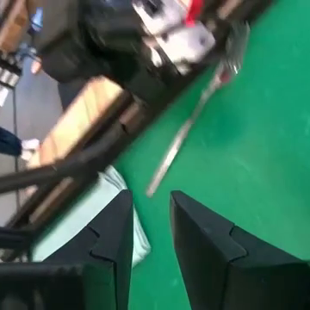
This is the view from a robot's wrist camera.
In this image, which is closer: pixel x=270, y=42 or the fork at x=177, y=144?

Pixel x=270, y=42.

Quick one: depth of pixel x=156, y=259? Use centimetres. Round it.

Pixel x=156, y=259 sits about 29 cm away.

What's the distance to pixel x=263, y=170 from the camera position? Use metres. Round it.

0.24 m.

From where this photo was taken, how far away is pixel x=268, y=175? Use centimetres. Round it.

Its depth is about 24 cm.

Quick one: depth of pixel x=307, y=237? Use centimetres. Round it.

The camera is 21 cm from pixel x=307, y=237.

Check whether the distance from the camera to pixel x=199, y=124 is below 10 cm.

No.

